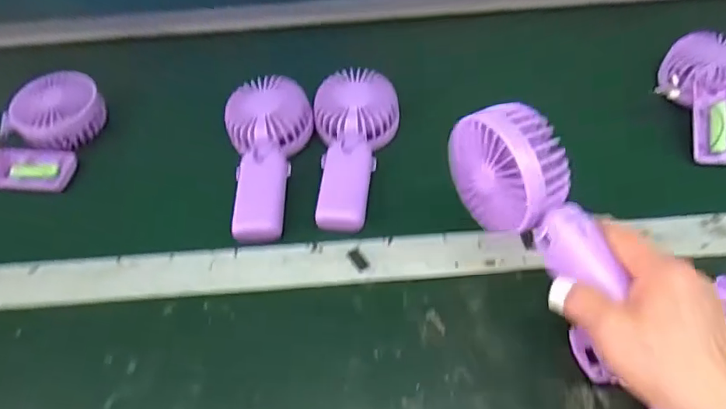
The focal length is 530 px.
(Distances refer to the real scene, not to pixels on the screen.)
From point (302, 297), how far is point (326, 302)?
0.020 metres

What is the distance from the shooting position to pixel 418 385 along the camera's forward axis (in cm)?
37.4

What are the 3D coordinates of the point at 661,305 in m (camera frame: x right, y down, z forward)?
(0.151, 0.051, 0.269)

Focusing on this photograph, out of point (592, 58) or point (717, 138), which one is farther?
point (592, 58)

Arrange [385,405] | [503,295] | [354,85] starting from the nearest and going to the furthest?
[385,405] → [503,295] → [354,85]

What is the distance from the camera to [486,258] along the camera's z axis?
1.445ft

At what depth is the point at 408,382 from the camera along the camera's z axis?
0.376m

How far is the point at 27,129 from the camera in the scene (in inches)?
21.52

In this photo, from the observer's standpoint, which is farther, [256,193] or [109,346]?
[256,193]

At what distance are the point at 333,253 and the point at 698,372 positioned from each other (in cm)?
27.3

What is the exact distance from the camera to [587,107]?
2.161ft

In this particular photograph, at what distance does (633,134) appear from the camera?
25.27 inches

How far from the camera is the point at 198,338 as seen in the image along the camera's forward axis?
0.405 metres

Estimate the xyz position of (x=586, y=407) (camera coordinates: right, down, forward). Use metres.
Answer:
(0.152, 0.137, 0.361)

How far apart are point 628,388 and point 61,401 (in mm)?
367

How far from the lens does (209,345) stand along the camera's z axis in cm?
40.0

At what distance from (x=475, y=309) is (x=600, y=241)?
12.5 centimetres

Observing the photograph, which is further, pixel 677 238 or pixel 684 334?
pixel 677 238

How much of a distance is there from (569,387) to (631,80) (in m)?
0.414

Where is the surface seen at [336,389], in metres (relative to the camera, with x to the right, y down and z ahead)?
(-0.018, 0.130, 0.374)

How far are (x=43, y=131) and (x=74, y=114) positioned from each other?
0.115 feet

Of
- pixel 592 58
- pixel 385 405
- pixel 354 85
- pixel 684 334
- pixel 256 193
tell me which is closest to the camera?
pixel 684 334

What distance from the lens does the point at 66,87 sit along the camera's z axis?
57.8 centimetres
